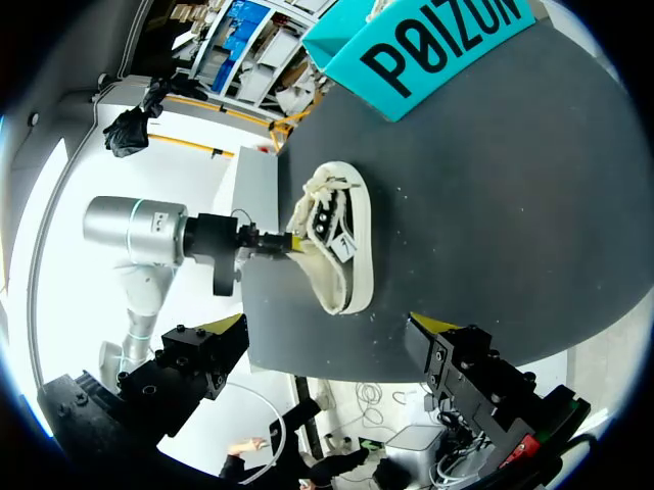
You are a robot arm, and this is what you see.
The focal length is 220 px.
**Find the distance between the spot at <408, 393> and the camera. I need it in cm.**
Estimated at 80.1 cm.

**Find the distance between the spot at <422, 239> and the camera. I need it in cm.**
Estimated at 25.9 cm.

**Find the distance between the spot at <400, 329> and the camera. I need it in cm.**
Estimated at 26.3 cm.

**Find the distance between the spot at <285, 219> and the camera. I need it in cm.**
Estimated at 56.5 cm.

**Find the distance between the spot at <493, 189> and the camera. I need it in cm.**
Estimated at 18.8 cm.

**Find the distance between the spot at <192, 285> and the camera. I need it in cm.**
Estimated at 135.4 cm.

